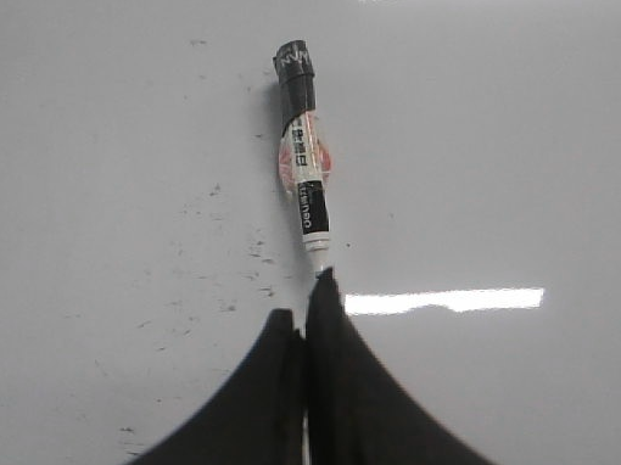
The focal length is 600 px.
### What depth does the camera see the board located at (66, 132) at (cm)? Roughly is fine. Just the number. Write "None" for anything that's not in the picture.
35

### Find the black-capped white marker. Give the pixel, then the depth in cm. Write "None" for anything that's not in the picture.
(303, 157), 32 cm

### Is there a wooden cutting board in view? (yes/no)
No

